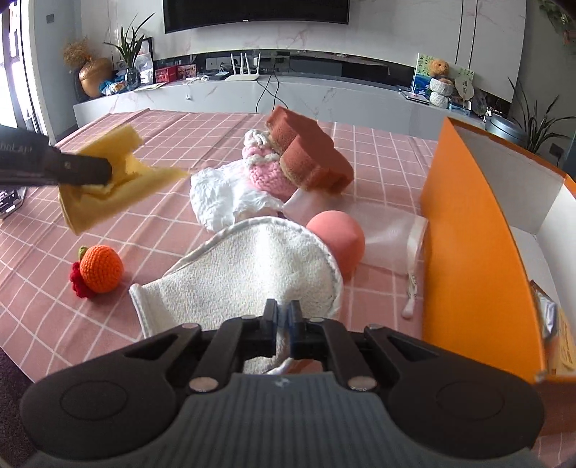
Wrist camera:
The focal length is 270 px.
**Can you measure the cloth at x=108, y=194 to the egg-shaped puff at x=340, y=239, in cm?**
17 centimeters.

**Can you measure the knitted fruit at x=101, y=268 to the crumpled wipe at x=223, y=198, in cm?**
14 centimeters.

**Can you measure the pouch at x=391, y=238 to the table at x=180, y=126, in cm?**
47 centimeters.

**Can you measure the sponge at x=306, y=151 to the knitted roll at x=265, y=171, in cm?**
5 centimeters.

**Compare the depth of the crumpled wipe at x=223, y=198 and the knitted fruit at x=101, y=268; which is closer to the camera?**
The knitted fruit.

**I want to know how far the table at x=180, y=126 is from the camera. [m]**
0.50 meters.

